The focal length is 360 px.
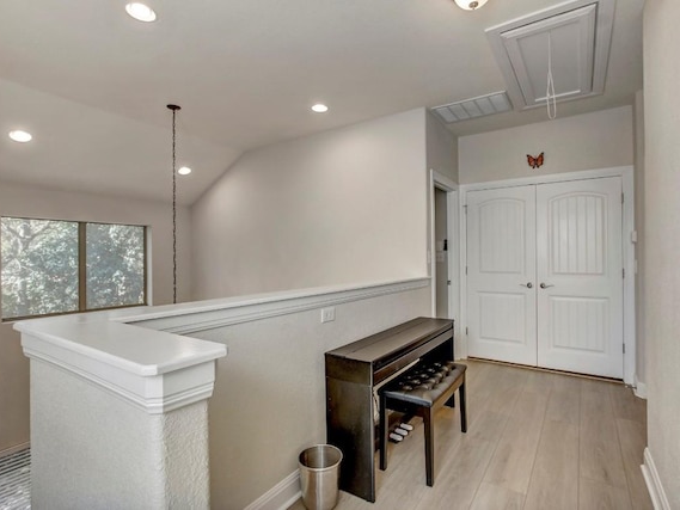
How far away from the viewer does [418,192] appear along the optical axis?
3.40 m

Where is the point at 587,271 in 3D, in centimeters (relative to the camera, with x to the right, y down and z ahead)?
(247, 17, 354)

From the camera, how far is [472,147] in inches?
164

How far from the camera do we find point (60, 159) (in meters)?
3.84

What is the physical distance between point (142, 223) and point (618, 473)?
5591 millimetres

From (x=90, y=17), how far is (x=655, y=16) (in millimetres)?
2986

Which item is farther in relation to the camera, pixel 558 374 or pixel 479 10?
pixel 558 374

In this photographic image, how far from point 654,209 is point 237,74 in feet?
9.22

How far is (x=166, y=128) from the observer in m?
3.93

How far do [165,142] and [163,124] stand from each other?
34 centimetres

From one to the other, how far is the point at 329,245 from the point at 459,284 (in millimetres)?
1600

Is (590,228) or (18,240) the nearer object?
(590,228)

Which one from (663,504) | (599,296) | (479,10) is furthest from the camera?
(599,296)

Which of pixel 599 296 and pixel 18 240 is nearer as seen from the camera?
pixel 599 296

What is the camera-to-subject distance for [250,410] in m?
1.73

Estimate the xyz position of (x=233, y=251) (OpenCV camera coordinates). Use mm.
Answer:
(-1434, -50, 5023)

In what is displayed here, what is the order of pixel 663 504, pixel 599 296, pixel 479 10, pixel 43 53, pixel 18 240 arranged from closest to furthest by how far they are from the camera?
1. pixel 663 504
2. pixel 479 10
3. pixel 43 53
4. pixel 599 296
5. pixel 18 240

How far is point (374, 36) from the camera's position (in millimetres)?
2285

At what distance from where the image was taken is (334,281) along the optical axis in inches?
158

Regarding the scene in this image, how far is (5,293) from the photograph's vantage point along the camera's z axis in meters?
4.02

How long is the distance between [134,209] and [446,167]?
409cm

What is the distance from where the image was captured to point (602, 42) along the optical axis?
2336 millimetres

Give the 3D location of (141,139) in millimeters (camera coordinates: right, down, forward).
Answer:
(-2084, -1224, 3944)
